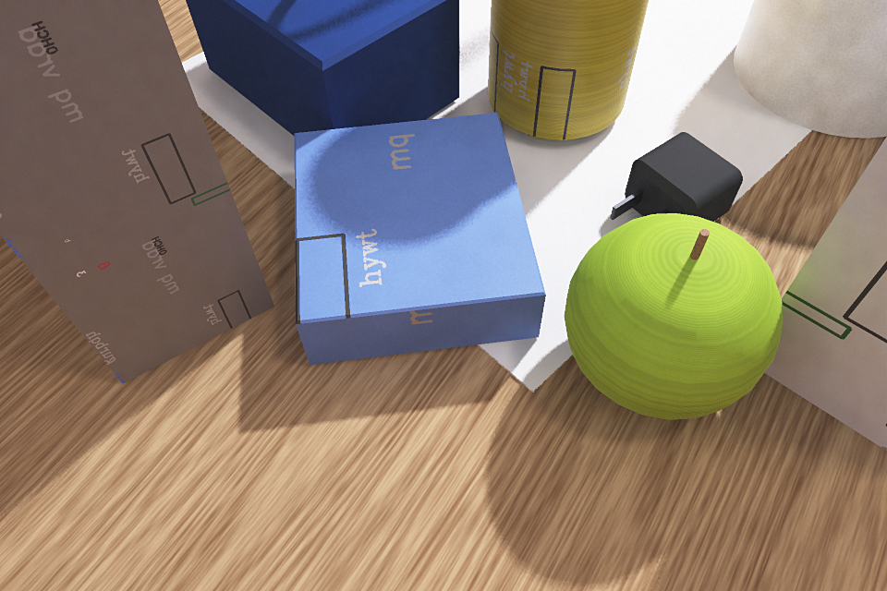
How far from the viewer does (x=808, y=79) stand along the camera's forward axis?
29.2 cm

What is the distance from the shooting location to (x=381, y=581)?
0.20m

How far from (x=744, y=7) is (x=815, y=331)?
0.22 m

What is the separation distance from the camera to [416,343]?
0.785 feet

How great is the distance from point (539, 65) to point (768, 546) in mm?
184

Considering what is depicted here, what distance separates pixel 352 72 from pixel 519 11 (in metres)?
0.07

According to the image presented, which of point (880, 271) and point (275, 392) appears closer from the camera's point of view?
point (880, 271)

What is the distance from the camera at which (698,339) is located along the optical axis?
0.611 ft

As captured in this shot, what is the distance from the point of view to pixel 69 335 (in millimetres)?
253

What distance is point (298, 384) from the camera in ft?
0.79

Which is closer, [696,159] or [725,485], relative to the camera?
[725,485]

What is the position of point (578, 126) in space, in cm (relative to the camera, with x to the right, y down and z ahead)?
(5.6, -7.1, 29.2)

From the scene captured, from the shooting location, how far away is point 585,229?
0.906ft

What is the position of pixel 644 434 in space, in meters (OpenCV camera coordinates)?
(0.065, 0.045, 0.227)

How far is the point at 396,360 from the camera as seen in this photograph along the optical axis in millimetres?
245

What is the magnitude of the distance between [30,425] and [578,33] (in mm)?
233

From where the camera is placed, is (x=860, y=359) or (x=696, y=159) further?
(x=696, y=159)
